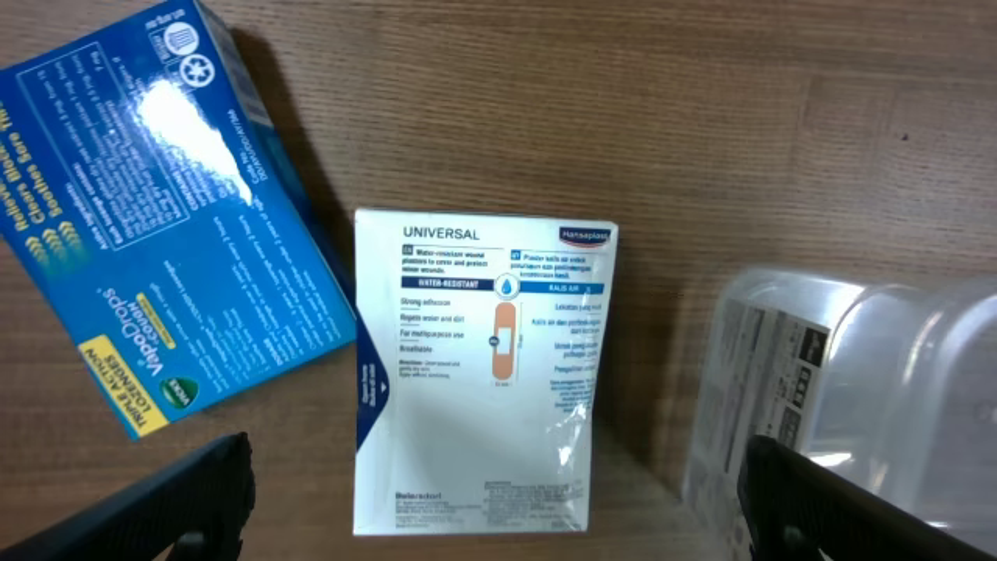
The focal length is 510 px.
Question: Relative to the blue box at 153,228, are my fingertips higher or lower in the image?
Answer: The fingertips are lower in the image.

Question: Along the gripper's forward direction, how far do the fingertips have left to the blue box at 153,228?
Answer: 2.8in ahead.

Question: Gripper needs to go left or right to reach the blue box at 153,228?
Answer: Going by the photo, left.

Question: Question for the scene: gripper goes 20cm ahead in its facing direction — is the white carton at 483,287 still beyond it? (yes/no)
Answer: No

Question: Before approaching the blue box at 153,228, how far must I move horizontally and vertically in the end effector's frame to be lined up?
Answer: It's 4.0in left and 0.8in up.

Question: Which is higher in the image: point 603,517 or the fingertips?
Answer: The fingertips are higher in the image.

